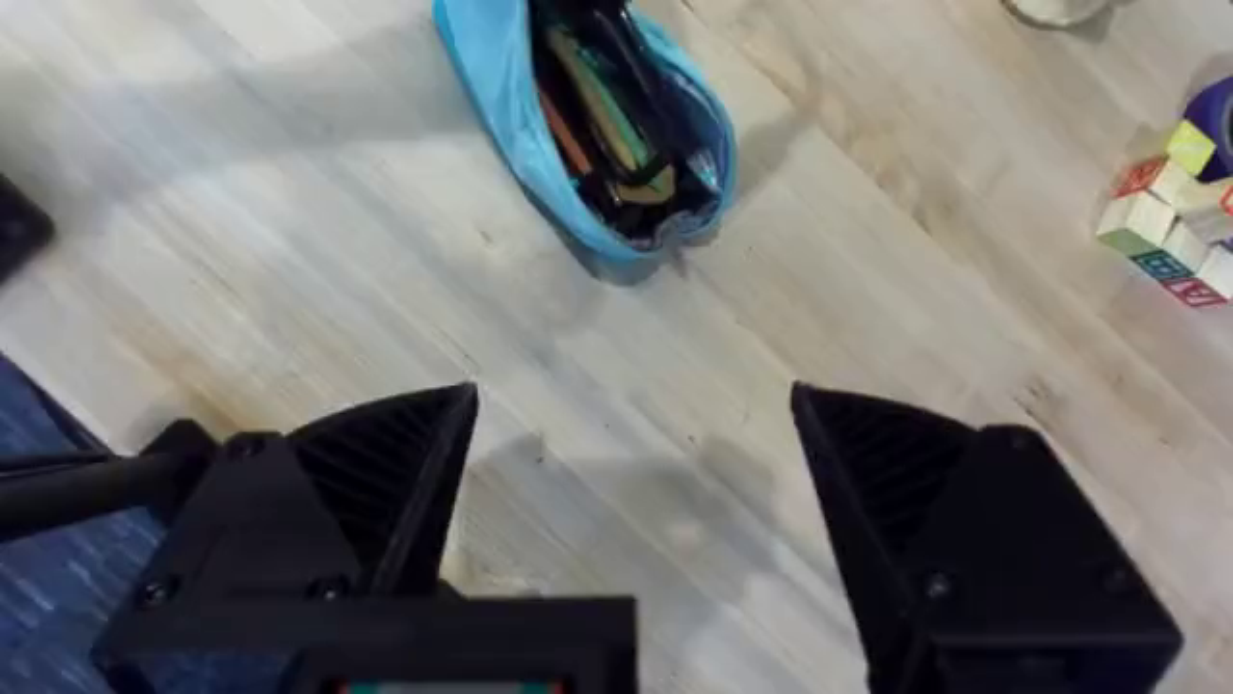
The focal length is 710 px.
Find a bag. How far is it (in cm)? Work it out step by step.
Pixel: (505, 143)
Edge pixels: (504, 163), (679, 47)
Size in pixels = √((679 − 504)² + (163 − 47)²) = 210 px
Actual size ≈ 11.2 cm
Depth = focal length × actual size / size in pixels = 710 × 11.2 / 210 = 37.9 cm
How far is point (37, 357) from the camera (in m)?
0.40
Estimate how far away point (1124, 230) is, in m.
0.48
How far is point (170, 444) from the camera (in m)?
0.40
